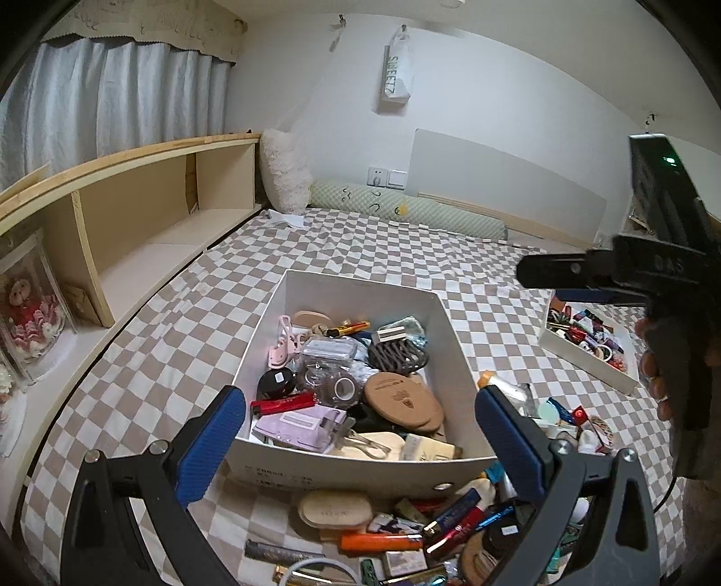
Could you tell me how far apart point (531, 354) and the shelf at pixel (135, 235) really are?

108.2 cm

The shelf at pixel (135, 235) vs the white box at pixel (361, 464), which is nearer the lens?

the white box

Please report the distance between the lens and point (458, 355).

34.7 cm

